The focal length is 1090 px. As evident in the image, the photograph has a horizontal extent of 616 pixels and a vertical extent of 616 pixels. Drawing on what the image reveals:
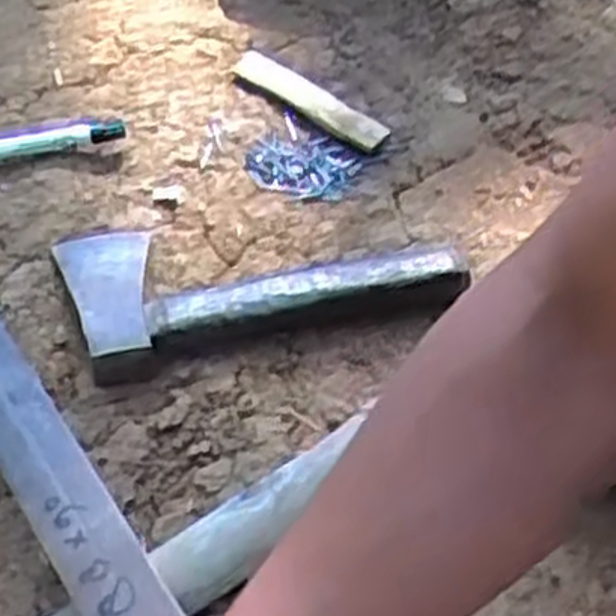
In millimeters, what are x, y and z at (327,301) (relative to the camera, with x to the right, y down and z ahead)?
(12, -4, 701)

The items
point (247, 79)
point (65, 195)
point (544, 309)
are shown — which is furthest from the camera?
point (247, 79)

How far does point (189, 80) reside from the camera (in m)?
0.865

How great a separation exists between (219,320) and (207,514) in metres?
0.130

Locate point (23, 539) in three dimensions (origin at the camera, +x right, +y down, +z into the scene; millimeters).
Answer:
(-157, 128, 605)

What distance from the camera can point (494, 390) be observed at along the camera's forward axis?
40.1 centimetres

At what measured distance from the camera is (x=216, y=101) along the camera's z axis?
849 millimetres

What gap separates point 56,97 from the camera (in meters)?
0.839

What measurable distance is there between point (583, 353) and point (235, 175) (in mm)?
448

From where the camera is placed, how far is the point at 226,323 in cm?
68.7

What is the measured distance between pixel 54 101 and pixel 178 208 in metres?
0.154

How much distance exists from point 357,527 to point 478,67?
23.45 inches

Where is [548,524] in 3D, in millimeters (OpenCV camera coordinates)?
(88, 79, 418)

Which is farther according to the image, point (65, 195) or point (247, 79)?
point (247, 79)

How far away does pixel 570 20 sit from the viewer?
3.151ft

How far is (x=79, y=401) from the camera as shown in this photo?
0.663 meters

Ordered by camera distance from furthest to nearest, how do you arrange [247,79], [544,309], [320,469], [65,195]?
[247,79]
[65,195]
[320,469]
[544,309]

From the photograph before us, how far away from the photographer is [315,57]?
0.898 m

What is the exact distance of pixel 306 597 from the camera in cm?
40.9

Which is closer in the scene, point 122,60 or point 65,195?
point 65,195

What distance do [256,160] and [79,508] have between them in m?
0.334

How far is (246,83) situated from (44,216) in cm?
20.9
